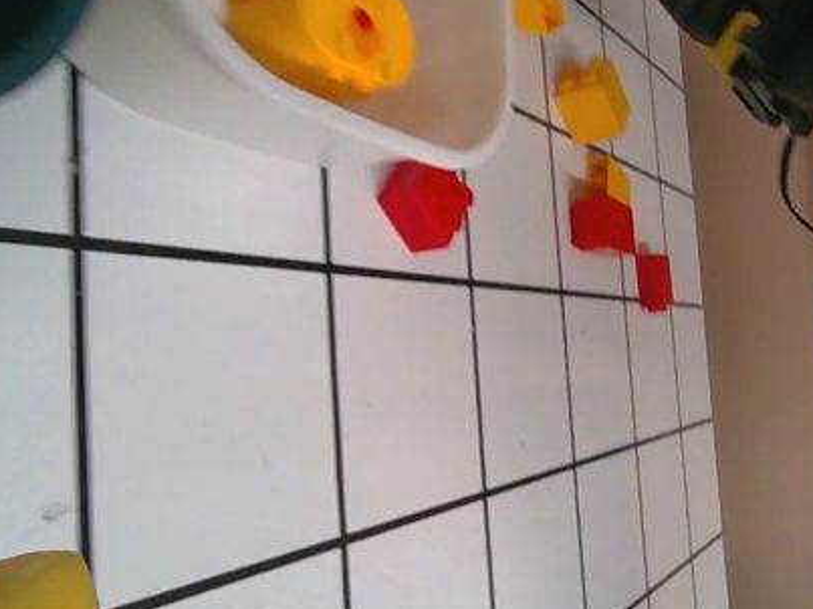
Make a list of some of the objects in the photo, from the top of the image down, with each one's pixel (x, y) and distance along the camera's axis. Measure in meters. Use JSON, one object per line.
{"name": "yellow toy block", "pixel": [592, 99], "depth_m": 0.483}
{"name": "yellow toy block", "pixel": [606, 176], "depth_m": 0.512}
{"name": "red toy block", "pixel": [426, 206], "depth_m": 0.325}
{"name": "red toy block", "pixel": [600, 220], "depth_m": 0.486}
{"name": "red toy block", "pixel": [652, 271], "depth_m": 0.582}

